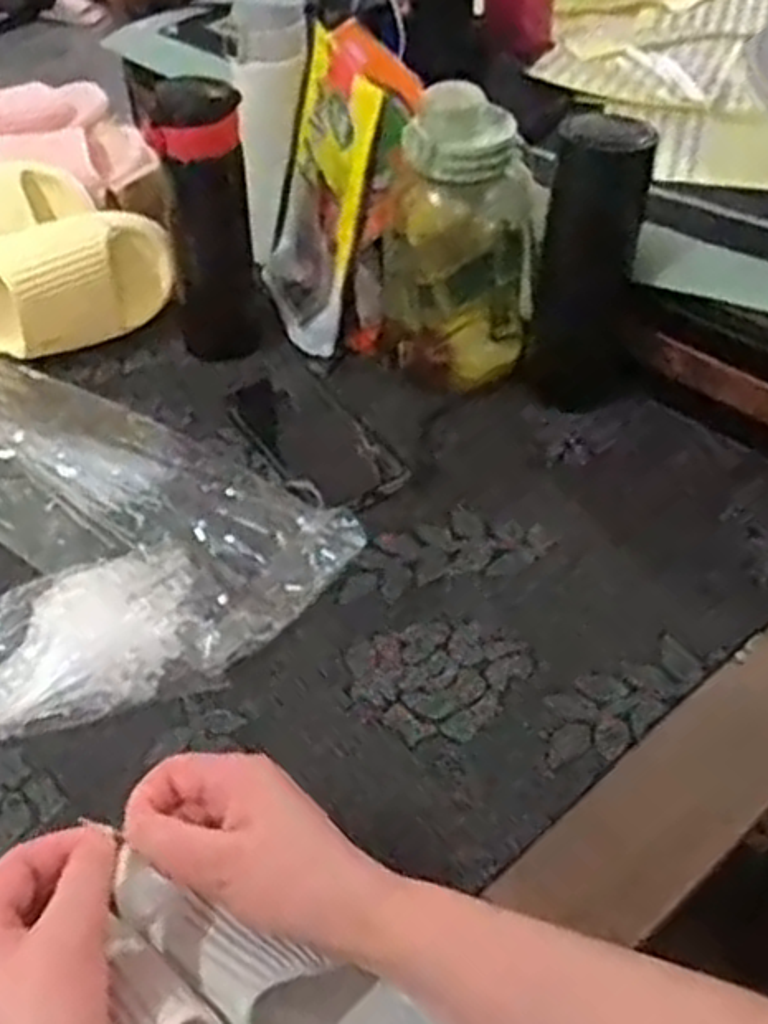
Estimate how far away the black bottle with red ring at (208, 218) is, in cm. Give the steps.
Edge pixels: (188, 76), (213, 361)
Physical span ≈ 21.7 cm
Span in pixels = √((213 - 188)² + (361 - 76)²) = 286 px
Focal length ≈ 1120 px
Distance from the camera = focal length · physical span / span in pixels = 1120 · 21.7 / 286 = 85.0 cm
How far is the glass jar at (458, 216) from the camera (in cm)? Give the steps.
Edge pixels: (472, 83), (447, 387)
Physical span ≈ 22.1 cm
Span in pixels = √((472 - 447)² + (387 - 83)²) = 305 px
Distance from the camera = focal length · physical span / span in pixels = 1120 · 22.1 / 305 = 81.2 cm
